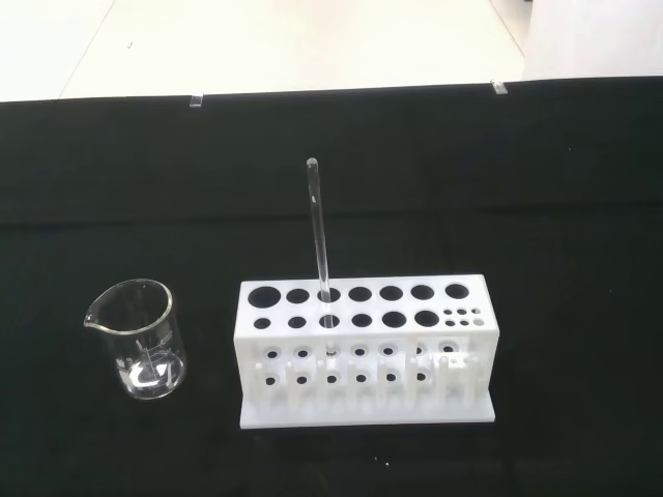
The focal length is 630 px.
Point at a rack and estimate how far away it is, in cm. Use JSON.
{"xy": [363, 399], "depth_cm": 58.6}
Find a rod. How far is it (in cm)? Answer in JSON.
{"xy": [319, 232], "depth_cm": 50.8}
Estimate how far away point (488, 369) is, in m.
0.564
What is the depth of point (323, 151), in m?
0.921
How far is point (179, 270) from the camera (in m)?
0.735
